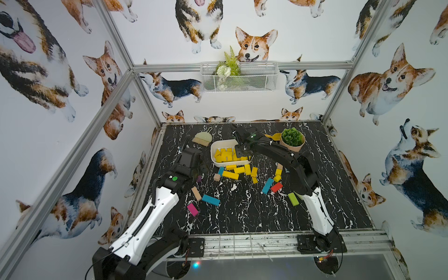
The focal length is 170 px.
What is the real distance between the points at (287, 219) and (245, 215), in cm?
20.0
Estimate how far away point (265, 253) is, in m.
0.743
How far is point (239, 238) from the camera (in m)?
0.787
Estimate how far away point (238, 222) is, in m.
0.823
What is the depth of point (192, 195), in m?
0.902
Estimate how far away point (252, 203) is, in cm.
88.1
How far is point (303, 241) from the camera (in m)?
0.762
